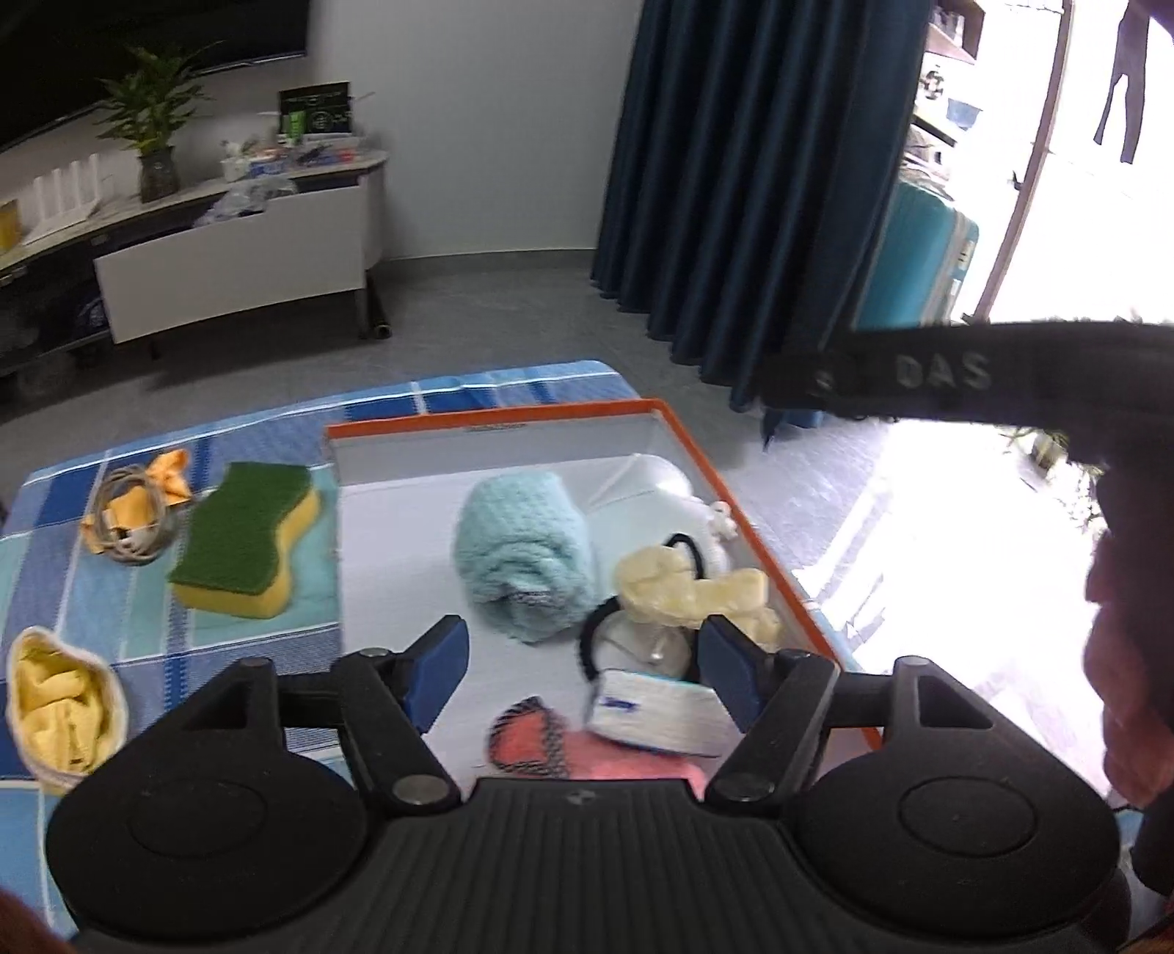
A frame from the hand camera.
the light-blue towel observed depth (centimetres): 24
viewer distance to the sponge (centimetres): 25
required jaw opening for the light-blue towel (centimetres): 6
